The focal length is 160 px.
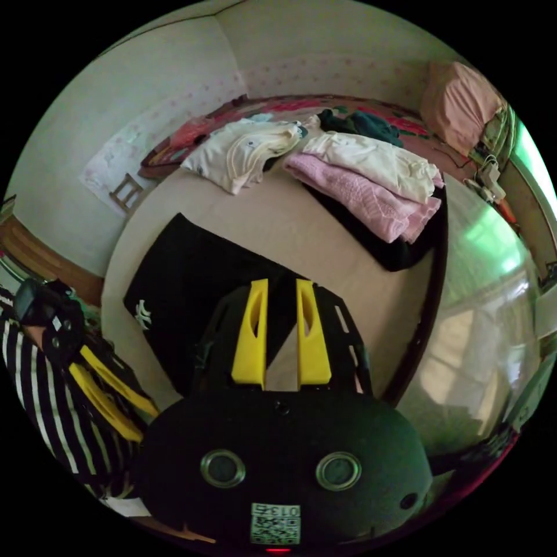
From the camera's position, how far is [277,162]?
1.425ft

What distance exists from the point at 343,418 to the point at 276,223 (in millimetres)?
350

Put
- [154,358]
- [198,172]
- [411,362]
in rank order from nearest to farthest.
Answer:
1. [411,362]
2. [154,358]
3. [198,172]

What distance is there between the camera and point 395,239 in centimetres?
22.9

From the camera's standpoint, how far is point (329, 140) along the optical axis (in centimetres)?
28.5

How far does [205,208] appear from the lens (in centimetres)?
42.8

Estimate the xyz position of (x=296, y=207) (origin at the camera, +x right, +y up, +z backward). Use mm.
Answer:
(37, 173, -346)

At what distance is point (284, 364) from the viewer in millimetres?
240

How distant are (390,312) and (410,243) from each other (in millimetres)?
127

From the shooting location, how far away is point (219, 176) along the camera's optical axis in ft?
1.484

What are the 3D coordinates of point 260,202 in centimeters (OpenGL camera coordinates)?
(-4.9, 20.2, -37.8)

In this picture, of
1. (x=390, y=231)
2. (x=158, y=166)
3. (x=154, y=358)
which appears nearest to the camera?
(x=390, y=231)

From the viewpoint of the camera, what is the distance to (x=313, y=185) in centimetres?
33.1

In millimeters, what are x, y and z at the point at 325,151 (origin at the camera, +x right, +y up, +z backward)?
(100, 296, -286)

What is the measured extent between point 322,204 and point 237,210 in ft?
0.698

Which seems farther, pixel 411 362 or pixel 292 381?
pixel 292 381

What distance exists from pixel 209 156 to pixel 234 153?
0.129 metres

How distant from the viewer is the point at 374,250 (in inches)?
10.32

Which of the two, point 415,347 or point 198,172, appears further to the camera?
point 198,172

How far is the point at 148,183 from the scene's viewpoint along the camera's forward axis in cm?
153.6

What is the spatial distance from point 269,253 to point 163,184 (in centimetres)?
80.6

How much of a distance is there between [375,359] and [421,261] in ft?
0.662
